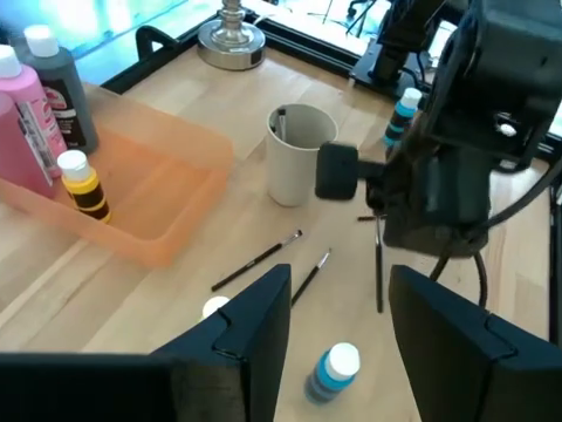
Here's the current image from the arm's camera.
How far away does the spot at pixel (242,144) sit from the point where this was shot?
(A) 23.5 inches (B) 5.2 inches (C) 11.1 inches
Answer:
A
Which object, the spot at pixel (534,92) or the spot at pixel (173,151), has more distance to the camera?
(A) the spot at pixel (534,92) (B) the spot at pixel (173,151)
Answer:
B
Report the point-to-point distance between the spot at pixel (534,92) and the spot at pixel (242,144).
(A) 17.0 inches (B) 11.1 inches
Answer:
A
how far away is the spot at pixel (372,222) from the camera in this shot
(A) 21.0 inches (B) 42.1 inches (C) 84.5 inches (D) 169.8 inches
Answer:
A
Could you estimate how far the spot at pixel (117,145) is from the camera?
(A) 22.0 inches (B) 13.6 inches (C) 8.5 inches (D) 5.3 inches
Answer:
A
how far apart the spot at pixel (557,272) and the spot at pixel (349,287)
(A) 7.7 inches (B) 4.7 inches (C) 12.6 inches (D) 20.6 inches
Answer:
C
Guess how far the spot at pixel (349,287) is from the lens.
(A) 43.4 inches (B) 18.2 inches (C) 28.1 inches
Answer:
B
